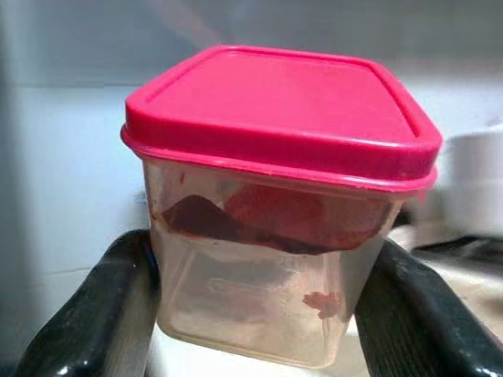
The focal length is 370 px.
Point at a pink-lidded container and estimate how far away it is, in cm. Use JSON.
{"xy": [285, 157], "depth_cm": 6.3}
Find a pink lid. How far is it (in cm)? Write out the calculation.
Position in the image: (331, 119)
Opposite edges: (133, 94), (439, 133)
Size in pixels = √((439 − 133)² + (133 − 94)²) = 308 px
Physical size ≈ 5.8 cm
Distance from the camera = focal length × physical size / size in pixels = 370 × 5.8 / 308 = 7.0 cm
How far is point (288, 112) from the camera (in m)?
0.071
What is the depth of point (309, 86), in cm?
9.7
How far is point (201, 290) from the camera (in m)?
0.096
